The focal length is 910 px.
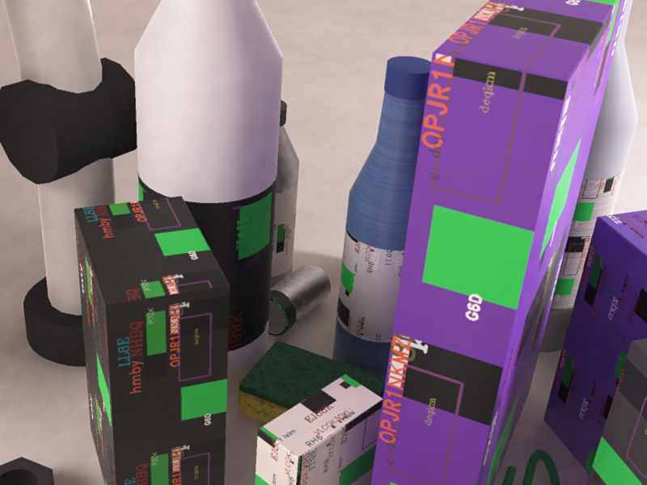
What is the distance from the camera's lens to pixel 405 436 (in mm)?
469

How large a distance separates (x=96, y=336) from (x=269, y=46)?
192 mm

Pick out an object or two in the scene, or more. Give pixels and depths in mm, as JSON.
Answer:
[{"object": "bottle", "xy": [380, 222], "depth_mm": 584}, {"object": "box", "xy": [154, 343], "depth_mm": 456}, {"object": "battery", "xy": [297, 297], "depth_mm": 691}]

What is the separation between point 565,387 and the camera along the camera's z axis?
1.983 feet

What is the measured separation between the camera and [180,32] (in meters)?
0.507

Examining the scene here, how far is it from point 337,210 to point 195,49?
0.382 m

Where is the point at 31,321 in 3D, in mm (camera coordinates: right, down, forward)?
(-204, 55, 637)

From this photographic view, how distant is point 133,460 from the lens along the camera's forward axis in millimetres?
491

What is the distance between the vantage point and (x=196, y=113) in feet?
1.695

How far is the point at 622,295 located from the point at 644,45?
3.136 ft

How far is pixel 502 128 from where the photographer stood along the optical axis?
1.217 ft

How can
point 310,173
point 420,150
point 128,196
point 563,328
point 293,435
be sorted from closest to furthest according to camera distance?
1. point 420,150
2. point 293,435
3. point 563,328
4. point 128,196
5. point 310,173

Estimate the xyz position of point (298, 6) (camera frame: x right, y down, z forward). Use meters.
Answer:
(-0.040, -0.369, 1.419)

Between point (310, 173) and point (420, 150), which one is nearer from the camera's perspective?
point (420, 150)

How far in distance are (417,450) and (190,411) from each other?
4.82 inches

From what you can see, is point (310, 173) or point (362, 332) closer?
point (362, 332)

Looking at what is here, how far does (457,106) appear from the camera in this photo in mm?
375

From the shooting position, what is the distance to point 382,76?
46.66 inches
